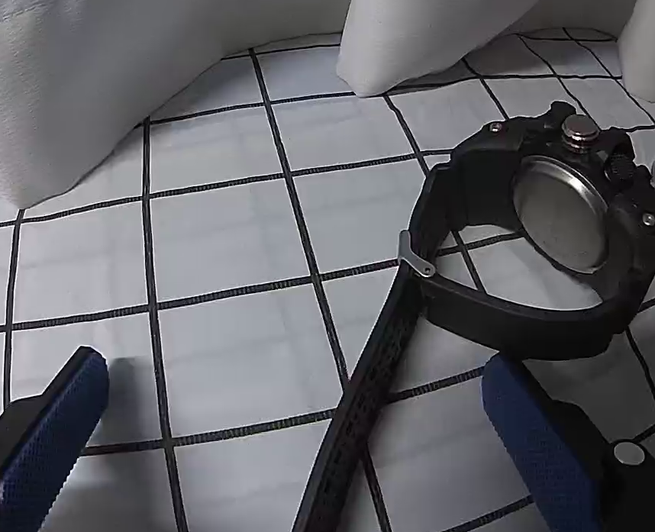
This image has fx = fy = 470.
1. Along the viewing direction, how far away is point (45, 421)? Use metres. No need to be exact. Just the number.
0.08
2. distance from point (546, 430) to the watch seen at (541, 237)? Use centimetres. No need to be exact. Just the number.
6
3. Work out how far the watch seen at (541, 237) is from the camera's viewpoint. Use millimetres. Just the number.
123
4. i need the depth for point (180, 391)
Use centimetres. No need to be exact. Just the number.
11
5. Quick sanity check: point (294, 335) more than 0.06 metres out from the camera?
Yes.
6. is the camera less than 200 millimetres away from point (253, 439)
Yes.
